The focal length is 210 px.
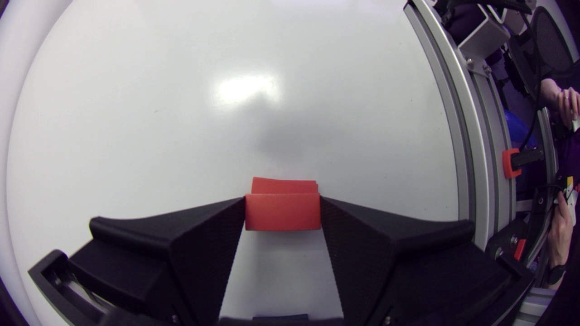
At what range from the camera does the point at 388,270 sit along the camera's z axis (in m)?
0.05

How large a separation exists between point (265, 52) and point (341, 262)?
0.16 m

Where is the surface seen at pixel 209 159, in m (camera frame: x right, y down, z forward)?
(-0.051, 0.008, 0.141)

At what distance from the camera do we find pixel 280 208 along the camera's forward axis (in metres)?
0.13

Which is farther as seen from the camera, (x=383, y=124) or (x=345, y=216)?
(x=383, y=124)

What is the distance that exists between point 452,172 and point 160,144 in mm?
257

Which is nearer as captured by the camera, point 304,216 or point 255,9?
point 304,216

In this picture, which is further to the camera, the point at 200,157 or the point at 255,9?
the point at 255,9

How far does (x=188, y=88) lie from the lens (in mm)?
153

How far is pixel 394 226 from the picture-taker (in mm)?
63

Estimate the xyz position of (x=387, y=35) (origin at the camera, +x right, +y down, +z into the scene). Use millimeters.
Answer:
(111, -117, 171)

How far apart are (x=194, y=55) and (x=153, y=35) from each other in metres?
0.07

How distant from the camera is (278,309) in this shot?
11.8cm

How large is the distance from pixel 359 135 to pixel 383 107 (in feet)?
0.12

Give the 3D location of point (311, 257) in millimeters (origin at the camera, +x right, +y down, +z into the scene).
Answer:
(21, 76, 128)

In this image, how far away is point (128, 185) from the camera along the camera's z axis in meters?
0.14

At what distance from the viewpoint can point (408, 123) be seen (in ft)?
0.49

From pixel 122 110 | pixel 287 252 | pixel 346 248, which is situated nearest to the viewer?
pixel 346 248

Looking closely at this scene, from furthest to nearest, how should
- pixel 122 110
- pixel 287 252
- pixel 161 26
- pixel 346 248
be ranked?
pixel 161 26 → pixel 122 110 → pixel 287 252 → pixel 346 248

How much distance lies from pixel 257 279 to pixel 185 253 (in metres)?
0.09

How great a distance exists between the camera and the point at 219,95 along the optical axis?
0.498ft

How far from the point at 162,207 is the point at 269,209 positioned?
0.269 feet

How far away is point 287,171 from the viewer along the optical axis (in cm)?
14.0
